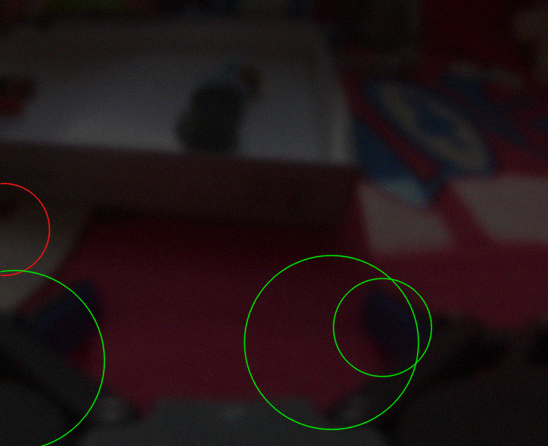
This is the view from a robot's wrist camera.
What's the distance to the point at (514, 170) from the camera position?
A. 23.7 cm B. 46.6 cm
A
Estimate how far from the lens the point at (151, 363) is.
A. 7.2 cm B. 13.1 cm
B
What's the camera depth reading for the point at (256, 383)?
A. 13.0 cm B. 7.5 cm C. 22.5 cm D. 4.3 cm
A
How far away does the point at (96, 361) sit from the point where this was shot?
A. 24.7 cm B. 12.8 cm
B
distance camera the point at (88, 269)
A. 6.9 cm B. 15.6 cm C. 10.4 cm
B
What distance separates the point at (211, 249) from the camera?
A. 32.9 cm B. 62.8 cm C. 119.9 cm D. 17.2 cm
D
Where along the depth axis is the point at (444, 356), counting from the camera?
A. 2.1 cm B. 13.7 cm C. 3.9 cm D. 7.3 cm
D
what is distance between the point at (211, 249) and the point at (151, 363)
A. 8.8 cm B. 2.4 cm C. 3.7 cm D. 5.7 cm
D
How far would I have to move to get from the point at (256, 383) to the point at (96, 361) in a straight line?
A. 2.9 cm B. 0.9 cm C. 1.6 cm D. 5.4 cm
D
